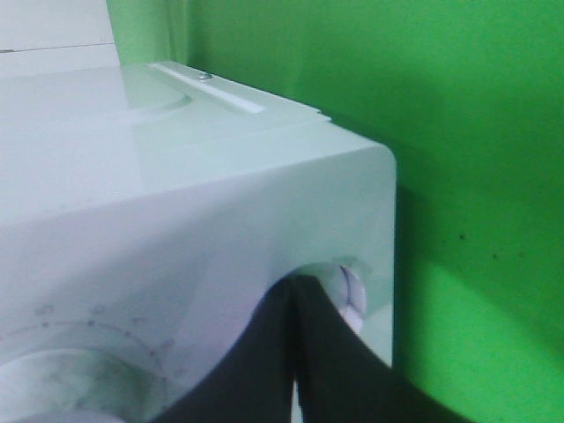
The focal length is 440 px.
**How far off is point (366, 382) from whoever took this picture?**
~7.2 cm

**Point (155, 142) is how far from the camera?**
~12.5 cm

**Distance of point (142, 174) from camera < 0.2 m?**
yes

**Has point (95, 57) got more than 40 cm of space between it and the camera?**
yes

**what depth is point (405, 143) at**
~13.3 cm

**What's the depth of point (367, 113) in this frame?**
~14.8 cm

